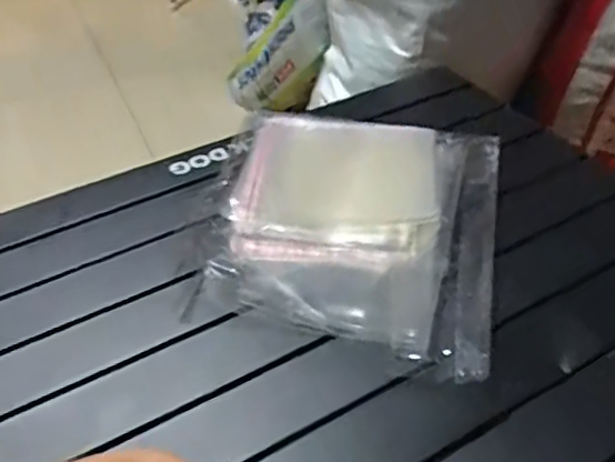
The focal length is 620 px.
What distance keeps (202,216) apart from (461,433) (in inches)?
11.43

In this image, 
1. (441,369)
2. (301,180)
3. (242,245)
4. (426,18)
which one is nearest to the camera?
(441,369)

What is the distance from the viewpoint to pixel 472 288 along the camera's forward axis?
0.484m

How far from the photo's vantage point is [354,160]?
61.1cm

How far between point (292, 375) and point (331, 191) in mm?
198

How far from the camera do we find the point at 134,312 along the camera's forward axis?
0.491 meters

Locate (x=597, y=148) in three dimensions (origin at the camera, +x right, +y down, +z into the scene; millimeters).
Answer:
(400, -114, 855)

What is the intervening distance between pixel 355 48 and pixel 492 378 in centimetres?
58.8

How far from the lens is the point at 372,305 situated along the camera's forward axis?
479 millimetres

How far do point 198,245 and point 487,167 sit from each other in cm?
28.2

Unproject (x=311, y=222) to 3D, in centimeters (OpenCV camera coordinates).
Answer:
(0.3, -0.7, 53.8)

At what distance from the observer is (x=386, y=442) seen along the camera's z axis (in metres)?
0.400

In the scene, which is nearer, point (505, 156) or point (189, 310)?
point (189, 310)

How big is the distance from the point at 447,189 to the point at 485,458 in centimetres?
25.1

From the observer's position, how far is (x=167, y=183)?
0.609m

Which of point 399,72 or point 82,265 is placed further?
point 399,72

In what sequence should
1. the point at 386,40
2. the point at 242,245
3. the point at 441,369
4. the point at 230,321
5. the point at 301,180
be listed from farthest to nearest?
the point at 386,40 → the point at 301,180 → the point at 242,245 → the point at 230,321 → the point at 441,369

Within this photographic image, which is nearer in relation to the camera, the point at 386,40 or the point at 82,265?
the point at 82,265

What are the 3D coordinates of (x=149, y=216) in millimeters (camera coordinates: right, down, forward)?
(-147, -14, 575)

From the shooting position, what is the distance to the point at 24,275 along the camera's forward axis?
523mm

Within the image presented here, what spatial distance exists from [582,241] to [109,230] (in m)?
0.416

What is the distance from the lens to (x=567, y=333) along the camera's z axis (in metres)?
0.463

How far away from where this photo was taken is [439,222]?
21.00 inches
